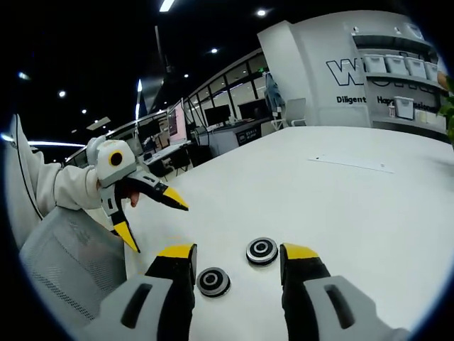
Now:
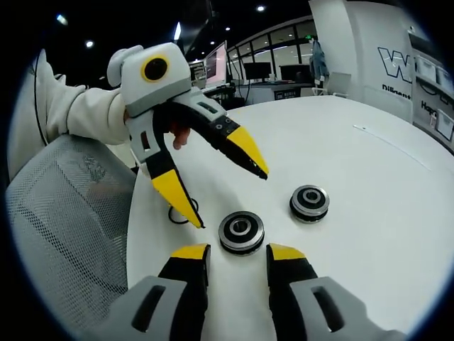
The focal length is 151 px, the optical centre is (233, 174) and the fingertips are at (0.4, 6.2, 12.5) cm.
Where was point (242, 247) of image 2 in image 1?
[214, 292]
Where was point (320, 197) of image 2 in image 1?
[267, 247]
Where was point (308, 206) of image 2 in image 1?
[258, 255]
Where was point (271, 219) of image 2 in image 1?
[234, 268]
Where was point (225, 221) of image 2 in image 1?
[199, 276]
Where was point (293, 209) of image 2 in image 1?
[248, 259]
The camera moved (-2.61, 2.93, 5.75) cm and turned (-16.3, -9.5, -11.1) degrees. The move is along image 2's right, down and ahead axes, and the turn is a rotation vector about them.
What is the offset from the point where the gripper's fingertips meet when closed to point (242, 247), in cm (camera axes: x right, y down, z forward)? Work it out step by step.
Match in image 1: (214, 292)
Lens distortion: too large to triangulate
Estimated depth ≈ 11.4 cm
Right of the camera ≈ 0.8 cm
Down from the camera ≈ 6.0 cm
From the fingertips = (right, down, depth) − fingertips = (0.8, 6.0, 11.4) − (0.4, 6.2, 12.5) = (0.4, -0.2, -1.1) cm
Would closing now pinch that exact spot? yes
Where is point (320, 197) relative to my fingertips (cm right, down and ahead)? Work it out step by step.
Match in image 1: (267, 247)
Lens distortion: too large to triangulate
Estimated depth ≈ 13.4 cm
Right of the camera ≈ 8.8 cm
Down from the camera ≈ 2.3 cm
From the fingertips = (right, down, depth) − fingertips = (8.8, 2.3, 13.4) − (0.4, 6.2, 12.5) = (8.4, -3.9, 0.9) cm
Would closing now pinch that exact spot? no
